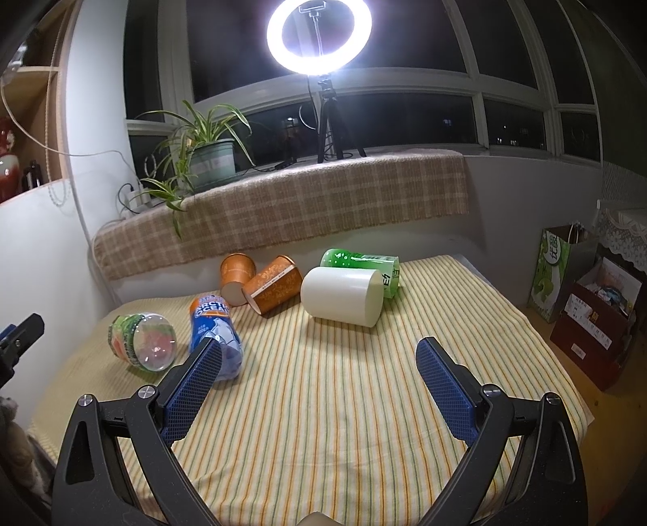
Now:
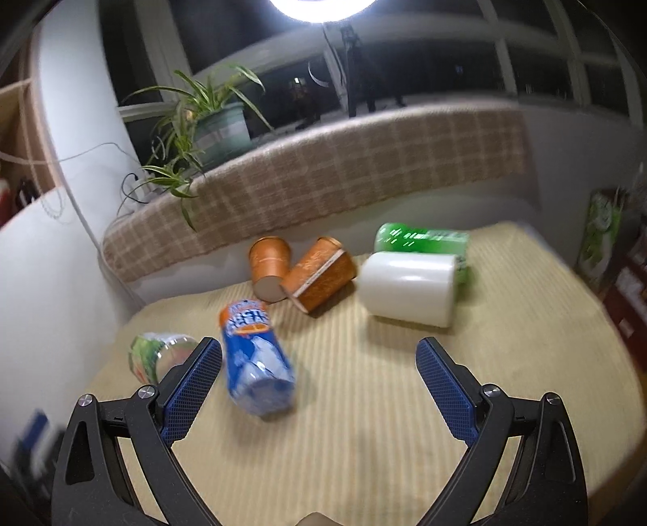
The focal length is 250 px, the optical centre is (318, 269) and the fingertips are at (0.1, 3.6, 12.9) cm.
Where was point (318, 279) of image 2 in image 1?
[271, 285]
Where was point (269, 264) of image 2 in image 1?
[236, 273]
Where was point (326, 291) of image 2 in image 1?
[278, 297]
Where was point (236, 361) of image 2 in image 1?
[199, 331]
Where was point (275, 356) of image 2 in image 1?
[230, 332]
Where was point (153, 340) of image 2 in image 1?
[134, 315]
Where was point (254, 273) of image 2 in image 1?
[223, 281]
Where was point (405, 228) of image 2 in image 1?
[346, 252]
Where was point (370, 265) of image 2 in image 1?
[309, 275]
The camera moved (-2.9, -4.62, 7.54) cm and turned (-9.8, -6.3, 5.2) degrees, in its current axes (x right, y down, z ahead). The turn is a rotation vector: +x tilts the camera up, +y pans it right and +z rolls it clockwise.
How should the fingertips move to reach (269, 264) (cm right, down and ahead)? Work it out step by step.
In image 1: (236, 273)
Lens distortion: small
With the camera's turn undone = (236, 273) rotated by (9.8, 6.3, -5.2) degrees = (264, 237)
Parallax in y = 237 - 264 = -27 px
Pixels from centre = 237 - 269 = -32 px
Depth = (focal length * move down - pixels from centre * move ahead) / parallax = (250 * (-4.62) - (-32) * 7.54) / (-27) = (-1155 - (-241.28)) / (-27) = -913.72 / (-27) = 33.8 cm
Right of the camera = (x - centre x) * depth / focal length = (269 - 318) * 33.8 / 250 = -6.6 cm
Down from the camera = (y - centre y) * depth / focal length = (264 - 269) * 33.8 / 250 = -0.7 cm
Offset = (right, down, depth) - fingertips = (-6.6, -0.7, 33.8) - (0.1, 3.6, 12.9) = (-6.7, -4.3, 20.9) cm
Between the fingers? no
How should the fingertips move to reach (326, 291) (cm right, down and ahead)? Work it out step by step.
In image 1: (278, 297)
Lens distortion: small
With the camera's turn undone = (278, 297) rotated by (9.8, 6.3, -5.2) degrees = (307, 256)
Parallax in y = 256 - 291 = -35 px
Pixels from centre = 256 - 269 = -13 px
Depth = (focal length * move down - pixels from centre * move ahead) / parallax = (250 * (-4.62) - (-13) * 7.54) / (-35) = (-1155 - (-98.02)) / (-35) = -1056.98 / (-35) = 30.2 cm
Right of the camera = (x - centre x) * depth / focal length = (326 - 318) * 30.2 / 250 = 1.0 cm
Down from the camera = (y - centre y) * depth / focal length = (291 - 269) * 30.2 / 250 = 2.7 cm
Offset = (right, down, depth) - fingertips = (1.0, 2.7, 30.2) - (0.1, 3.6, 12.9) = (0.9, -0.9, 17.3) cm
Between the fingers? no
